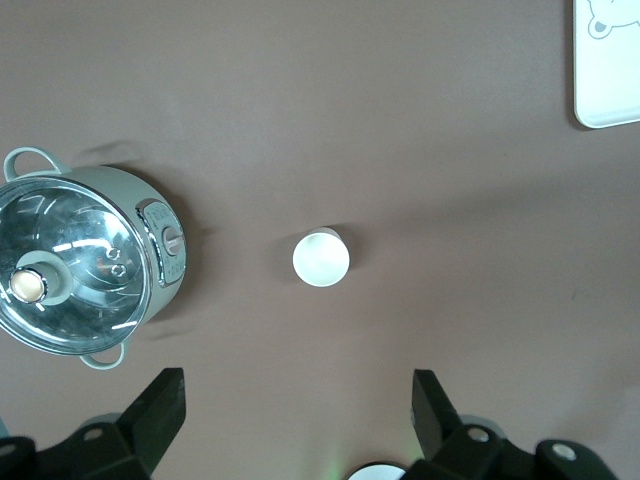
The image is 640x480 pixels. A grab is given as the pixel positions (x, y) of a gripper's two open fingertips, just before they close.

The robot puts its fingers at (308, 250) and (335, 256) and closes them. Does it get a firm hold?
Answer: No

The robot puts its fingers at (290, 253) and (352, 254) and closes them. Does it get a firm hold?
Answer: Yes

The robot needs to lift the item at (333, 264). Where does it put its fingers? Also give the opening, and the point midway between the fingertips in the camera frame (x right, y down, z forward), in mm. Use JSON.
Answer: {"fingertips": [[290, 248], [352, 258]], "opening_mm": 90, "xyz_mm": [-2, 13, 558]}

